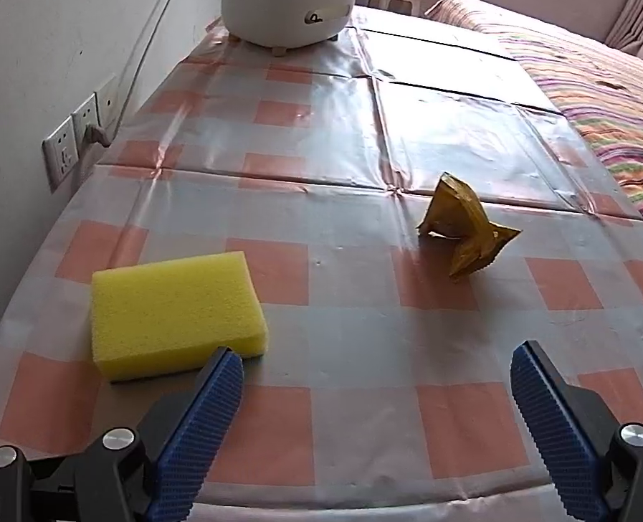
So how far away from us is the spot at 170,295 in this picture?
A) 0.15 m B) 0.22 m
B
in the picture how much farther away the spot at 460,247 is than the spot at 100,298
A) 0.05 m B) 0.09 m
B
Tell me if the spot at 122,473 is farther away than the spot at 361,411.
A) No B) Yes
A
